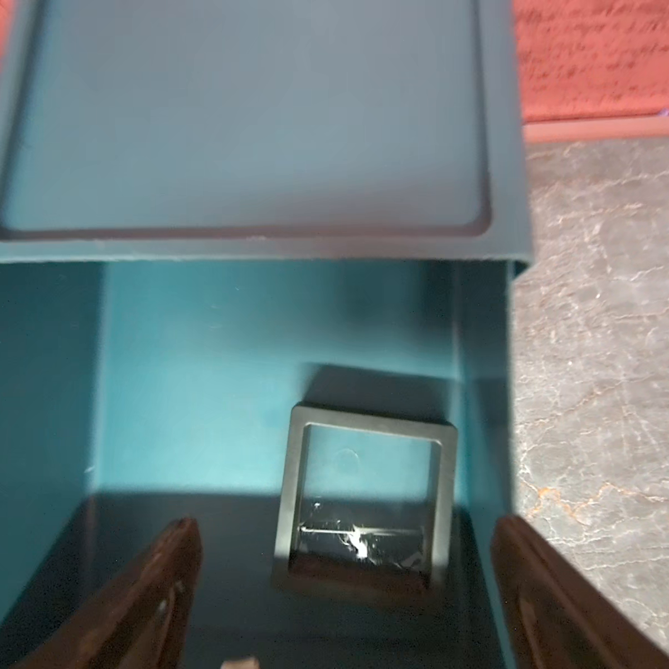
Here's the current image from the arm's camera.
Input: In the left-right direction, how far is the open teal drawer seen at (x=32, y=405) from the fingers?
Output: It's 4.8 in left.
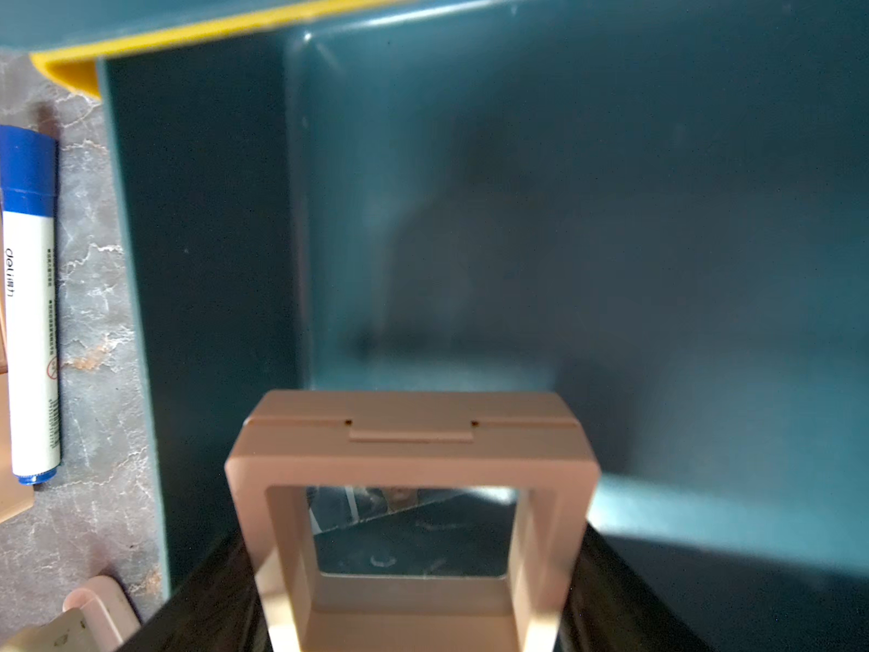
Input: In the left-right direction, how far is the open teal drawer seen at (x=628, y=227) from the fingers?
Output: It's 2.3 in right.
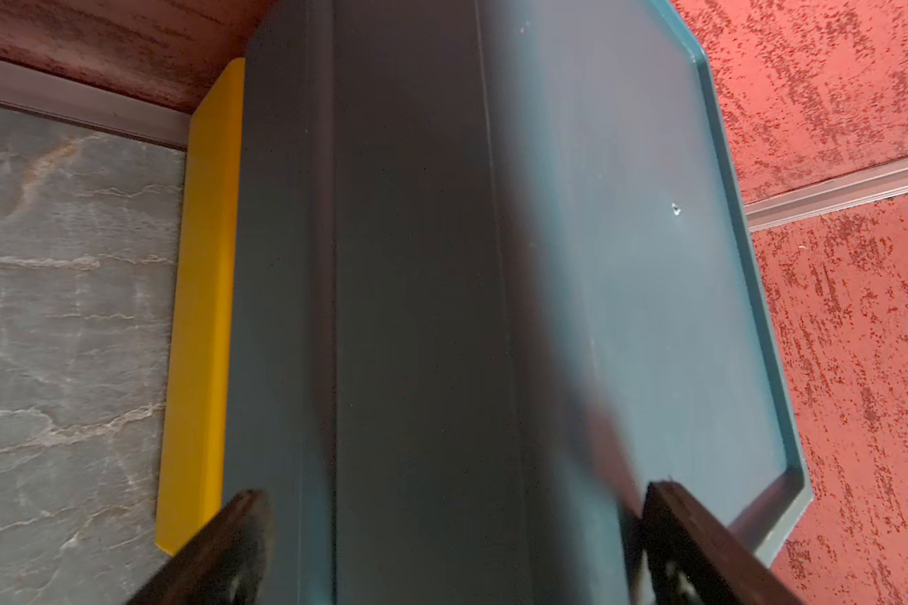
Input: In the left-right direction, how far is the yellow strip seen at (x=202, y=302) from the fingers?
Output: It's 4.4 in left.
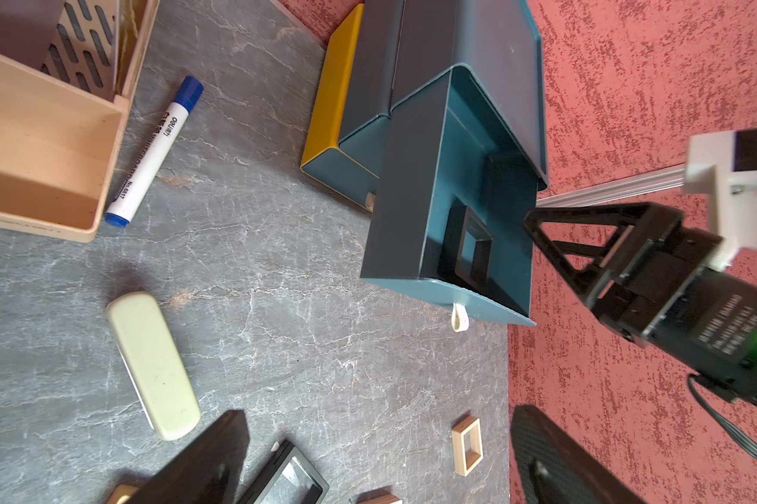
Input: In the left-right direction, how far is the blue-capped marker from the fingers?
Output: It's 7.5 in left.
